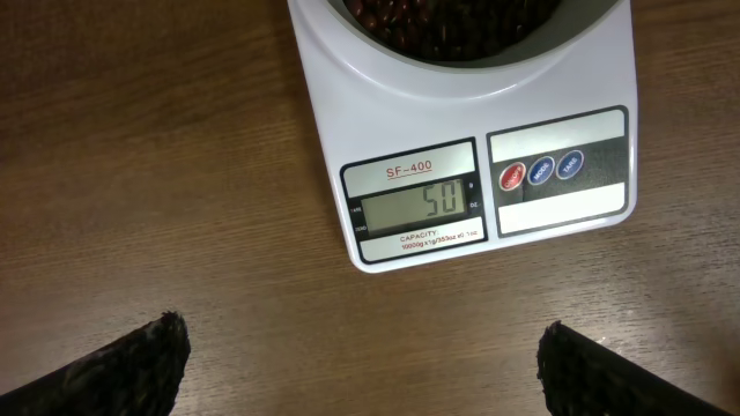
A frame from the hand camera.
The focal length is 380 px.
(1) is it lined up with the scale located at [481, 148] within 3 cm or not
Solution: no
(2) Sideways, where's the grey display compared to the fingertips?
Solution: right: 2.6 cm
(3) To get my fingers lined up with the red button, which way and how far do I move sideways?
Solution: right: 7.3 cm
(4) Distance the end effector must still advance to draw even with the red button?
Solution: 10.7 cm
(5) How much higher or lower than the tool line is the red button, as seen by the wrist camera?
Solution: up: 0.6 cm
